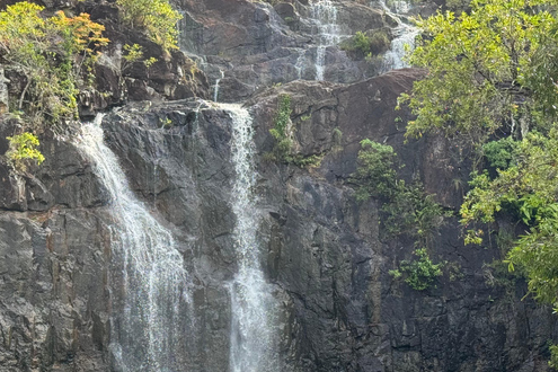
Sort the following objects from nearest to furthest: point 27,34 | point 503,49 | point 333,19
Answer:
point 503,49 < point 27,34 < point 333,19

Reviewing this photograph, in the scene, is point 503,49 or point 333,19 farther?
point 333,19

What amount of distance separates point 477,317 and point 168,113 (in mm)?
15763

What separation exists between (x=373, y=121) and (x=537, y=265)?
2579 cm

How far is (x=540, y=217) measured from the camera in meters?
35.6

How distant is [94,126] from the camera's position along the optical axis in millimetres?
36758

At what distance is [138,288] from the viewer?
108ft

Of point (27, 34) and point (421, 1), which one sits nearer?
point (27, 34)

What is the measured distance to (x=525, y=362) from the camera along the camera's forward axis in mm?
35227

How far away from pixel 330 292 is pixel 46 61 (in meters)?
15.4

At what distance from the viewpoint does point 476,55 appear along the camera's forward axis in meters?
21.4

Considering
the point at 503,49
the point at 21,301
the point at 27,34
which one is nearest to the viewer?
the point at 503,49

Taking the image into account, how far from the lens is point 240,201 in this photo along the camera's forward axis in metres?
36.9

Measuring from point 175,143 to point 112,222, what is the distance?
17.3ft

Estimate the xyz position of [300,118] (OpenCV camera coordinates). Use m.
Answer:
(0.98, -3.08, 39.97)

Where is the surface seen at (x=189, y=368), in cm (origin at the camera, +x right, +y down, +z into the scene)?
(-337, 690, 3257)

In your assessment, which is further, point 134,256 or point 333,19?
point 333,19

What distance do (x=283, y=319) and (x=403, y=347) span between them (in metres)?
5.04

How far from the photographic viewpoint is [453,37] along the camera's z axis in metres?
22.4

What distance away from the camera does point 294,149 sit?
3924cm

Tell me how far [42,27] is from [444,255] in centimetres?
2010

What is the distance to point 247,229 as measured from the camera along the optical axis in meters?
36.3

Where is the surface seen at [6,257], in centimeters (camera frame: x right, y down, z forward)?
(-985, 258, 3091)
